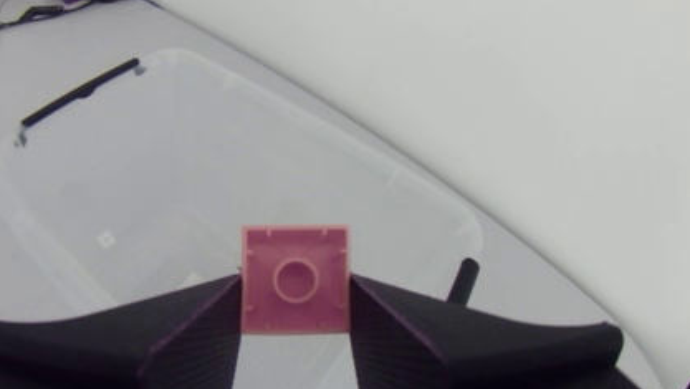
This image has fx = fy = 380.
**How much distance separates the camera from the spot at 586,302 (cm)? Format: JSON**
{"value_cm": 45.0}

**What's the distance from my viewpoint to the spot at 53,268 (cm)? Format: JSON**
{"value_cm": 14.2}

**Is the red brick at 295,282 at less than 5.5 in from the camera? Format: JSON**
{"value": true}

